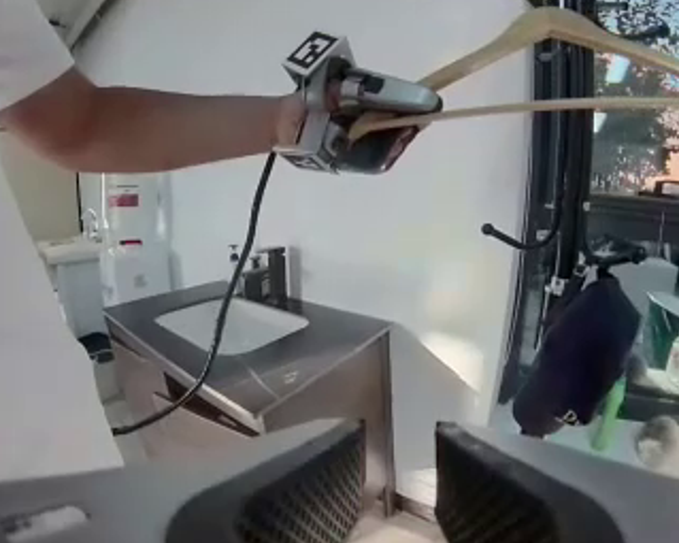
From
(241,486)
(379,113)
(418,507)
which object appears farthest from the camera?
(418,507)

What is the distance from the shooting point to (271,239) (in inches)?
43.32

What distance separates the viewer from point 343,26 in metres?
0.796

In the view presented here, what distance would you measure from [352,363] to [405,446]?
44.1 cm

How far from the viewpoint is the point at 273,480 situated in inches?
2.82

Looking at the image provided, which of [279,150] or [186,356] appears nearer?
[279,150]

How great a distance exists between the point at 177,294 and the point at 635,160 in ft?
5.154

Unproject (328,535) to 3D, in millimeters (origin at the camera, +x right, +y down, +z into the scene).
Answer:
(-6, 82, 85)

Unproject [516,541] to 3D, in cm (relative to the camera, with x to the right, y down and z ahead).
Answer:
(4.0, 6.7, 5.8)

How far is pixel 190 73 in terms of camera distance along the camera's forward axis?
127.8cm

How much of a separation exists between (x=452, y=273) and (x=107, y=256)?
1.555 meters

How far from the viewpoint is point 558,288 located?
0.380m

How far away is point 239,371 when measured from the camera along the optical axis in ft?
2.042

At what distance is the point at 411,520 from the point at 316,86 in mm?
1312

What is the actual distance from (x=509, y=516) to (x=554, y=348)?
0.350m

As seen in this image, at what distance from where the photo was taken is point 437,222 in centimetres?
74.4

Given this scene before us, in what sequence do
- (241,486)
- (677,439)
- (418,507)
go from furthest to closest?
(418,507), (677,439), (241,486)

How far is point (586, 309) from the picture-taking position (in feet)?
0.988

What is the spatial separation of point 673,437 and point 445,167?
1.003m

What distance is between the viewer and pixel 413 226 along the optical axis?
78.4 centimetres

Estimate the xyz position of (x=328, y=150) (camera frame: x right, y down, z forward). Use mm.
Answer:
(-14, -133, 342)

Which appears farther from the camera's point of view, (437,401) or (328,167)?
(437,401)

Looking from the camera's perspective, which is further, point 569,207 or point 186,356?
point 186,356
